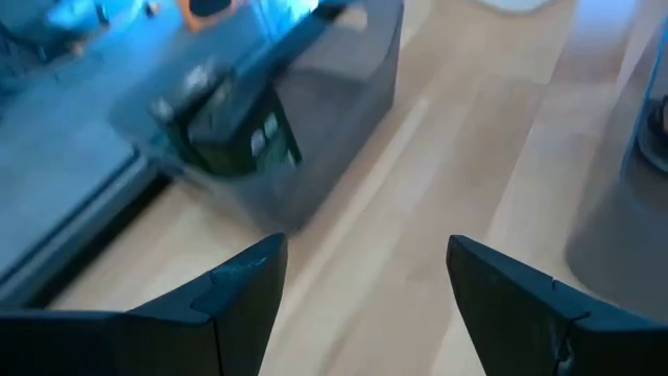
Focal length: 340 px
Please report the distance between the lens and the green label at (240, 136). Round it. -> 19cm
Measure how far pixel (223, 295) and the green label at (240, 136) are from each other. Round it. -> 14cm
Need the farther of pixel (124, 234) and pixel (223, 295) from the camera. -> pixel (124, 234)
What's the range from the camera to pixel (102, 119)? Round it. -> 181cm
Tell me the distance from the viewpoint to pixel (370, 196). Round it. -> 25cm
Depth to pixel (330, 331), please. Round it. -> 20cm
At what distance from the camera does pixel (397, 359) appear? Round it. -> 18cm
